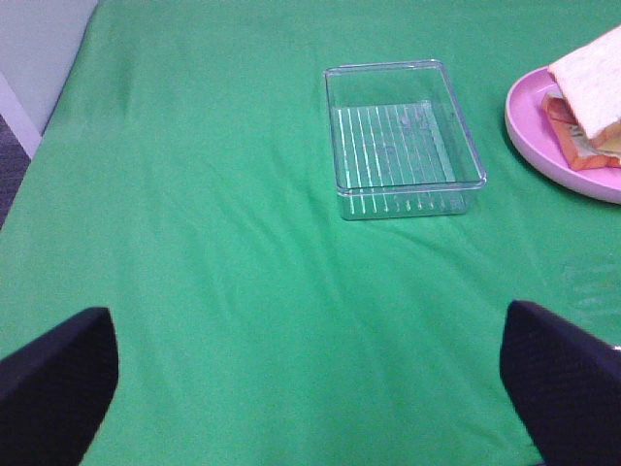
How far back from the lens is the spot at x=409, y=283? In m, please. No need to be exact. Approximately 0.41 m.
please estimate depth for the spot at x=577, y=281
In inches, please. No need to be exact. Close to 16 in.
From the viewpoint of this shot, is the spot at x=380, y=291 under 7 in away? No.
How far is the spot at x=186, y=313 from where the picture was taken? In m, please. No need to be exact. 0.40 m, roughly.
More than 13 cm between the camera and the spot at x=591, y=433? No.
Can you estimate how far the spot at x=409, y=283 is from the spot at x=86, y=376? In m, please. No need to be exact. I'd say 0.34 m.
